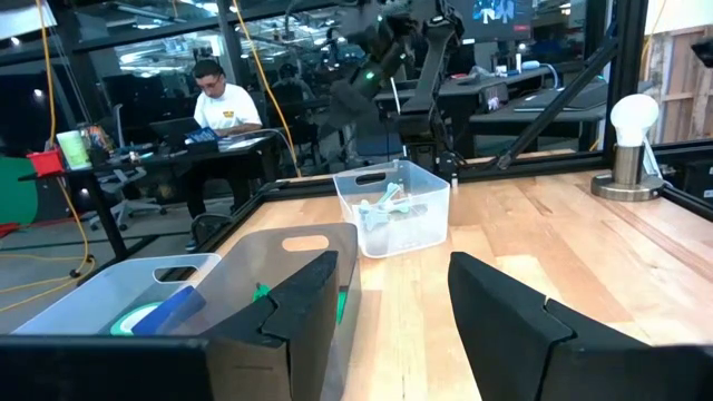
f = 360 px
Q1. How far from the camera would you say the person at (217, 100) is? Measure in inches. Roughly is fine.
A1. 90

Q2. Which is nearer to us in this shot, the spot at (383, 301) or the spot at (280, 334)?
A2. spot at (280, 334)

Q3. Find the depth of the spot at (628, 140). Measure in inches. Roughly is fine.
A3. 22

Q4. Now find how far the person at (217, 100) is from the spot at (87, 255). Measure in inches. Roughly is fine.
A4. 73

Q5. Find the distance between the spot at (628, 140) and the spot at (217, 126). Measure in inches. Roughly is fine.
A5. 87

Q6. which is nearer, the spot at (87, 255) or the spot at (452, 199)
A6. spot at (452, 199)

